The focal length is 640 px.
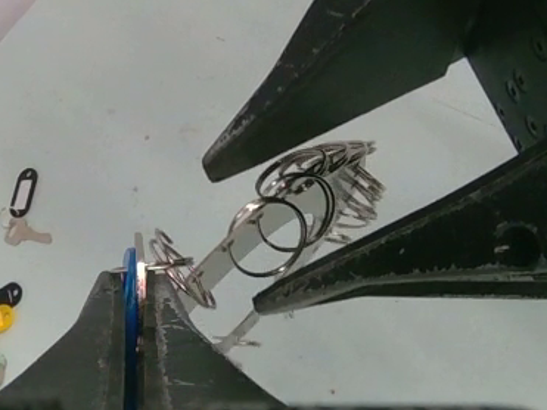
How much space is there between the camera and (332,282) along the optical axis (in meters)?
0.153

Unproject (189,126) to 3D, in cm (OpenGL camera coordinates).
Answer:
(-7.0, 6.4, -51.6)

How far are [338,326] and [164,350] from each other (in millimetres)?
336

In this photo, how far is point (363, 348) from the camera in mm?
411

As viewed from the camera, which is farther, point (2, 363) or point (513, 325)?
point (2, 363)

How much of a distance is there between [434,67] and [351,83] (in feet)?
0.087

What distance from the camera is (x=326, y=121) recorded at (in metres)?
0.180

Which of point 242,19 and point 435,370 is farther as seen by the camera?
point 242,19

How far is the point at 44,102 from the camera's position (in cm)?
58.1

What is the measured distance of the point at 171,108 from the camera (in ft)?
1.737

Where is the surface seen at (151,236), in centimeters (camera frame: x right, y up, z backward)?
(-9.6, -2.5, -48.7)

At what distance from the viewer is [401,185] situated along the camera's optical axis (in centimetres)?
44.5

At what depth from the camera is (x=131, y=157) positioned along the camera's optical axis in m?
0.524

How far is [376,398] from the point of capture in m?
0.397

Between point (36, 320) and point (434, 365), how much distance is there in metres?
0.298

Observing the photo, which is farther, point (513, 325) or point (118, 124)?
point (118, 124)

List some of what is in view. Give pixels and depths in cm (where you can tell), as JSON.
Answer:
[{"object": "rings", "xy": [283, 229]}, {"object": "flat blue tag", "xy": [127, 310], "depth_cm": 11.4}]
